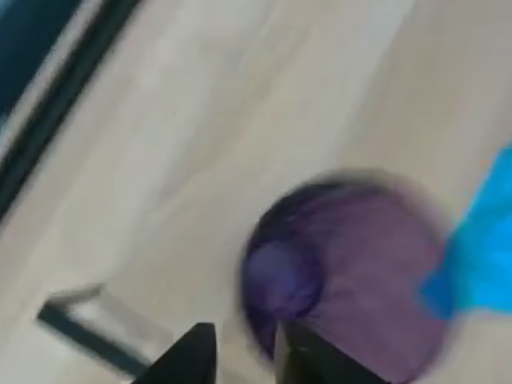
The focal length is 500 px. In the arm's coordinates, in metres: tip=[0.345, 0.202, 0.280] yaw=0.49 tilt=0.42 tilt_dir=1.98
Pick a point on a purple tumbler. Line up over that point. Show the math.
Purple tumbler: pixel (315, 229)
Spot straight below the gripper: (203, 306)
Error right in the picture ≈ 0.039 m
Error up in the picture ≈ 0.036 m
Picture right, in the arm's axes = (cos(yaw), sin(yaw)) = (cos(0.49), sin(0.49)) = (0.882, 0.471)
Picture up, in the arm's axes = (-sin(yaw), cos(yaw)) = (-0.471, 0.882)
Move = error right * picture right + error up * picture up = 0.039 * (0.882, 0.471) + 0.036 * (-0.471, 0.882) = (0.017, 0.050) m
Target = tip + move = (0.345, 0.202) + (0.017, 0.050) = (0.362, 0.252) m
Length of the move = sqrt(0.017^2 + 0.050^2) = 0.053 m
Already lined up (within 0.02 m)? 0.053 >= 0.02, so no
